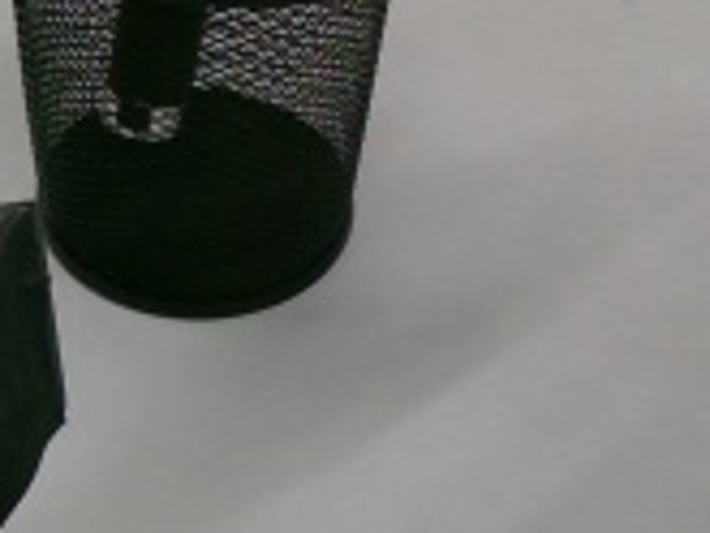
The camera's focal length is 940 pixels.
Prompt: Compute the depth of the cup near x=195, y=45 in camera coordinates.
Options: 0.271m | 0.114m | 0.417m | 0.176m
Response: 0.176m

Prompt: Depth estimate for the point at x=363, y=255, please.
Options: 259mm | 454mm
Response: 259mm

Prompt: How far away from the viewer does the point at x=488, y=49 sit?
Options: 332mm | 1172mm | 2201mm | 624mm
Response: 332mm

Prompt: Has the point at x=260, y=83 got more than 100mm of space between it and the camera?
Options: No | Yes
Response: Yes

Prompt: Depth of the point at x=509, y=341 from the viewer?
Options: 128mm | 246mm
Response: 246mm

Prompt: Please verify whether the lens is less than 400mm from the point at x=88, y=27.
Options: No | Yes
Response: Yes

